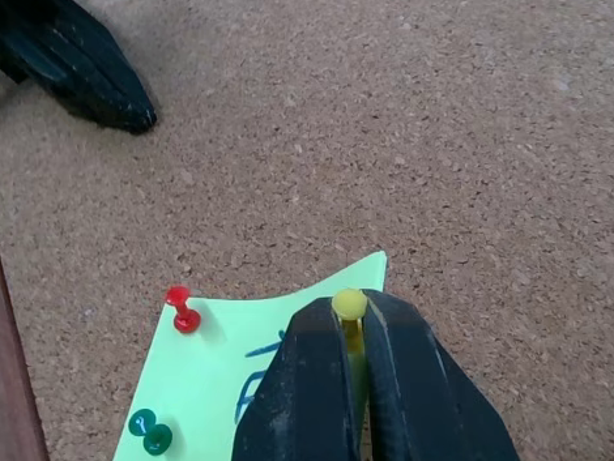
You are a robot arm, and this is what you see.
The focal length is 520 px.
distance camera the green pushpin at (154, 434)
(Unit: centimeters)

12.4

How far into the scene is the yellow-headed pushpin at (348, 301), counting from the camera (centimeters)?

9.4

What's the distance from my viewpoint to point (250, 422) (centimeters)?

6.7

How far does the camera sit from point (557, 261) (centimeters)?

14.1

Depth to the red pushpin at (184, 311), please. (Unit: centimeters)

14.3

